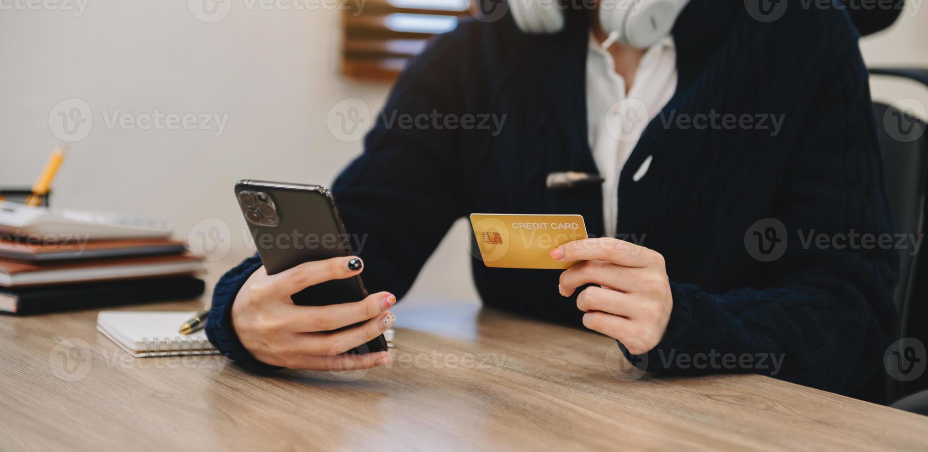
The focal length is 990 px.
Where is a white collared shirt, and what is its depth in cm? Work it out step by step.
Position in the image: (624, 113)
Opposite edges: (607, 234), (655, 44)
Apparent size = √((655 − 607)² + (234 − 44)²) = 196 px
Physical size ≈ 19.5 cm
Distance from the camera = focal length × physical size / apparent size = 990 × 19.5 / 196 = 98.5 cm
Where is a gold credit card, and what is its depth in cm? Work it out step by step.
Position in the image: (524, 239)
Opposite edges: (477, 240), (585, 237)
Apparent size = √((585 − 477)² + (240 − 237)²) = 108 px
Physical size ≈ 7.6 cm
Distance from the camera = focal length × physical size / apparent size = 990 × 7.6 / 108 = 69.7 cm
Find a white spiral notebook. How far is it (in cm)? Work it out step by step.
Position in the image: (153, 333)
Opposite edges: (97, 323), (218, 351)
Apparent size = √((218 − 97)² + (351 − 323)²) = 124 px
Physical size ≈ 10.0 cm
Distance from the camera = focal length × physical size / apparent size = 990 × 10.0 / 124 = 79.8 cm
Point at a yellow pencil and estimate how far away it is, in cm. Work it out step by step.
Position in the image: (45, 177)
Opposite edges: (32, 206), (62, 145)
Apparent size = √((62 − 32)² + (206 − 145)²) = 68 px
Physical size ≈ 7.5 cm
Distance from the camera = focal length × physical size / apparent size = 990 × 7.5 / 68 = 109.2 cm
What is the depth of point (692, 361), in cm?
73.4
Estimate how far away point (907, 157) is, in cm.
94.0
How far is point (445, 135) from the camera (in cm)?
106.0
